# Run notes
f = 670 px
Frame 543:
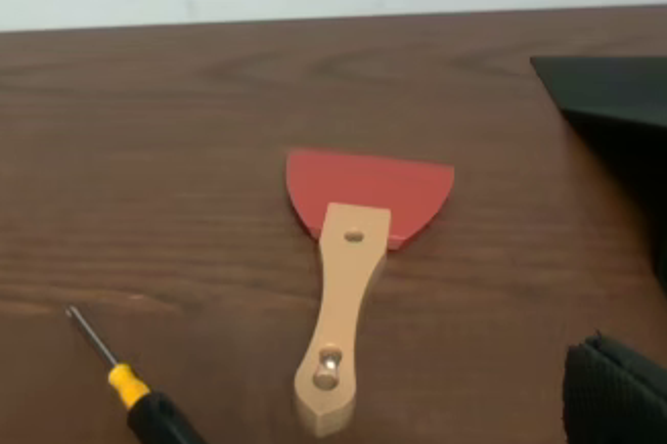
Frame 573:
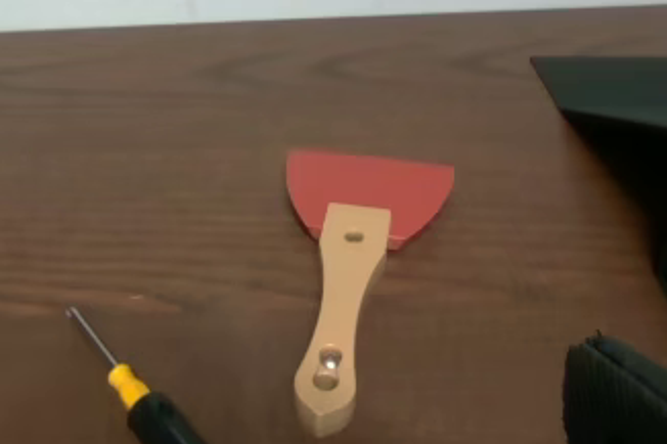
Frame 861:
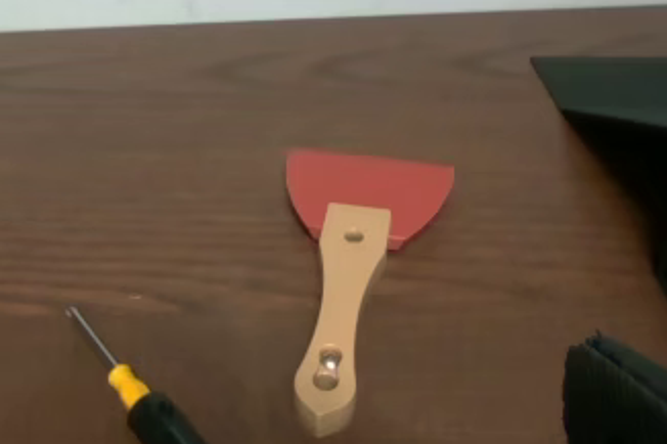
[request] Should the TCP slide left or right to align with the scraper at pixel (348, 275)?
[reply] right
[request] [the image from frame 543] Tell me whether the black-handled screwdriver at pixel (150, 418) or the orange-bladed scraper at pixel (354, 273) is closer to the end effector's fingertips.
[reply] black-handled screwdriver
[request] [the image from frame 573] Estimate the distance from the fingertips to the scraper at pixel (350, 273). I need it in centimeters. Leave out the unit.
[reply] 22.7
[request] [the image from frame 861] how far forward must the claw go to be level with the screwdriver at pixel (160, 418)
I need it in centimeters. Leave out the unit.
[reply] 11.0
